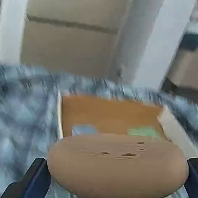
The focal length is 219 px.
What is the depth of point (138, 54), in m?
1.486
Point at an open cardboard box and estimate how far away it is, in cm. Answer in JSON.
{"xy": [110, 112], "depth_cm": 45.6}
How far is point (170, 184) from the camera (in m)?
0.103
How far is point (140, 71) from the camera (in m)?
1.500
